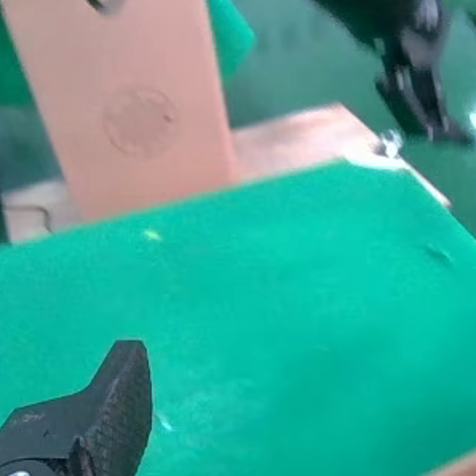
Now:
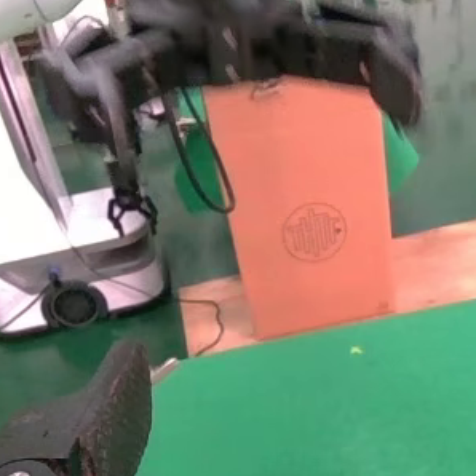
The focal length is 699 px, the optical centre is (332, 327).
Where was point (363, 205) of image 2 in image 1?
[192, 88]
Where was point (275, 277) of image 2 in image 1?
[102, 174]
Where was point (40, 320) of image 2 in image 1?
out of view
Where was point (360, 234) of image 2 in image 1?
[192, 120]
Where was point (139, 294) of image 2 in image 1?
out of view
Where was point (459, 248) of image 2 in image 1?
[308, 138]
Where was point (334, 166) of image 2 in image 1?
[154, 44]
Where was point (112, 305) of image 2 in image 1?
out of view
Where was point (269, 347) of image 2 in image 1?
[47, 238]
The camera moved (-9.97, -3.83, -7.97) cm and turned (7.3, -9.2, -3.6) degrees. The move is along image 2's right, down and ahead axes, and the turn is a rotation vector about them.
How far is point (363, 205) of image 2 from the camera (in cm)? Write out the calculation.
In image 1: (192, 88)
Lens distortion: small
Corrected for the turn = (192, 88) rotated by (-7.3, 9.2, 3.6) degrees = (321, 183)
Disparity in x = 321 - 363 = -42 px
Pixels from centre = 321 - 332 = -11 px
Depth = (focal length × move right - pixels from centre × move ahead) / disparity = (699 × (-9.97) - (-11) × (-7.97)) / (-42) = (-6969.03 - 87.67) / (-42) = -7056.7 / (-42) = 168.0 cm
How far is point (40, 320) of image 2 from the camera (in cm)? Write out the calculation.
In image 1: out of view, so can't triangulate
Depth by eye ≈ 216.9 cm
